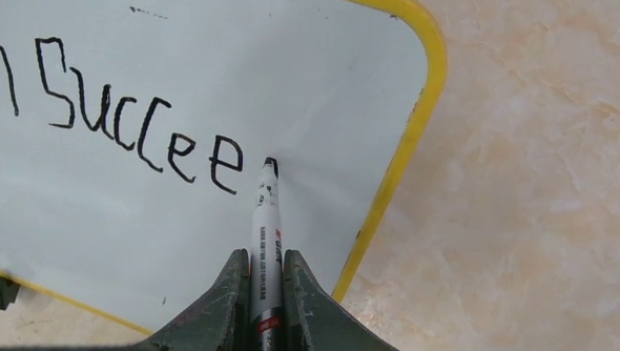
camera depth of the marker near 266,247 (inches)	5
camera depth of point 608,47 (inches)	15
camera depth of point 572,220 (inches)	14
camera depth of point 462,250 (inches)	14
